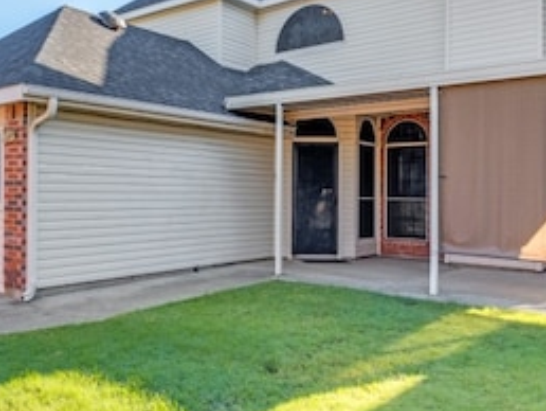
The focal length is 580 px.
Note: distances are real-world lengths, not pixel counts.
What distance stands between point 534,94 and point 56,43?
6.81m

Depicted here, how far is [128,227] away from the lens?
8.87 metres

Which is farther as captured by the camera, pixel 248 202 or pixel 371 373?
pixel 248 202

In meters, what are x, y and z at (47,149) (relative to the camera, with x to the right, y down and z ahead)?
(-3.12, -0.78, 7.53)

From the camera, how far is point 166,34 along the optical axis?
14082 millimetres

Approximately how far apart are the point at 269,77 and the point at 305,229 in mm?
3415

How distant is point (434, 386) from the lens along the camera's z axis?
16.3 ft

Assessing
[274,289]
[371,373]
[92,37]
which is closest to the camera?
[371,373]

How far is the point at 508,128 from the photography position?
8.25m

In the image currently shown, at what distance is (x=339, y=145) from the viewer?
1236 centimetres

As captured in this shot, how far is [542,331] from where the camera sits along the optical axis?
700 cm

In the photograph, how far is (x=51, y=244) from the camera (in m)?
7.65

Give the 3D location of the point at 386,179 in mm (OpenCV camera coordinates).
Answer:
(2198, -579, 13300)

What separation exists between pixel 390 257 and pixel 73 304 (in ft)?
25.1

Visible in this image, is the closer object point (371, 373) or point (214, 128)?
point (371, 373)

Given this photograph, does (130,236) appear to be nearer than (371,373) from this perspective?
No

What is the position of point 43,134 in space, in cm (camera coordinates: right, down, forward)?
(-316, -98, 746)

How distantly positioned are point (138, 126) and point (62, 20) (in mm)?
2986

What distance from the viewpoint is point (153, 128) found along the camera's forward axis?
30.2ft

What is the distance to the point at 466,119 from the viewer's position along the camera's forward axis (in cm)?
852

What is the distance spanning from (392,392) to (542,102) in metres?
4.80

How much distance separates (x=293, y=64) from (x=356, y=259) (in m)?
4.68

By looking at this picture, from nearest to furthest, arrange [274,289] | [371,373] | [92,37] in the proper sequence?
[371,373] < [274,289] < [92,37]
